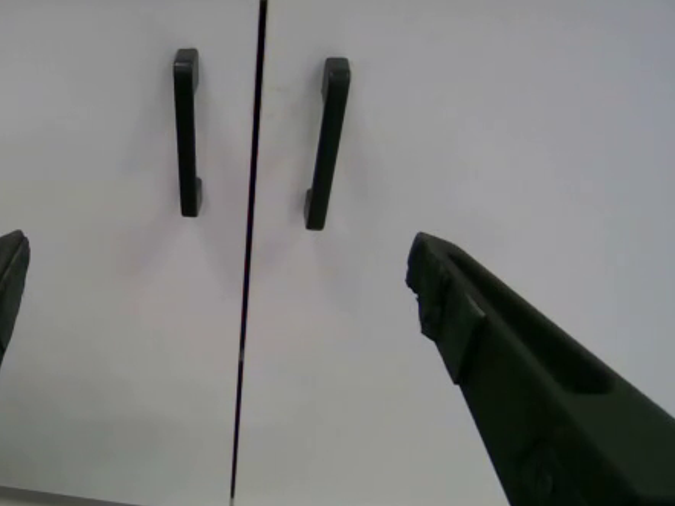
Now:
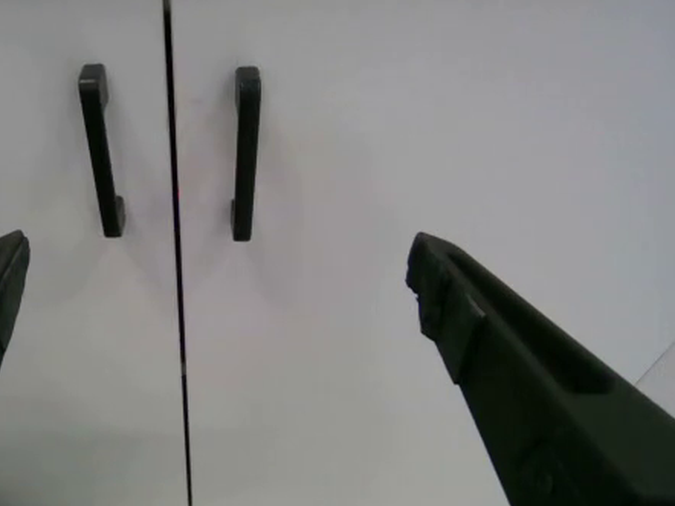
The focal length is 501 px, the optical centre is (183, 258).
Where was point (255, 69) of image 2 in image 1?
[345, 60]
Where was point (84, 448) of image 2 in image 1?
[136, 425]
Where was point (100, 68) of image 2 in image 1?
[193, 52]
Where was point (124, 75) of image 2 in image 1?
[215, 60]
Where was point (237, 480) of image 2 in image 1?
[282, 474]
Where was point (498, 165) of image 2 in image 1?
[591, 172]
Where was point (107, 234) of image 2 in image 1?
[184, 213]
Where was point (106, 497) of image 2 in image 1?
[151, 476]
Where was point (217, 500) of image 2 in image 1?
[257, 494]
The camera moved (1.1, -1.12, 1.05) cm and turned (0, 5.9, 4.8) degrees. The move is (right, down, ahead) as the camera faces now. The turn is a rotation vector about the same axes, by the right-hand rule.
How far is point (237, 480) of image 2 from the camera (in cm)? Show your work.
Match in image 1: (282, 474)
Lens distortion: small
Without the rotation = (282, 474) rotated by (0, -5.9, -4.8) degrees = (247, 464)
Parallax in y = 464 - 480 = -16 px
Pixels from centre = 464 - 258 = 206 px
Depth = (focal length * move down - pixels from centre * move ahead) / parallax = (501 * (-1.12) - 206 * 1.05) / (-16) = (-561.12 - 216.3) / (-16) = -777.42 / (-16) = 48.6 cm
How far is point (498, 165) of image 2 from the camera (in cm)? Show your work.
Match in image 1: (591, 172)
Lens distortion: too large to triangulate
Estimated depth ~ 26.5 cm
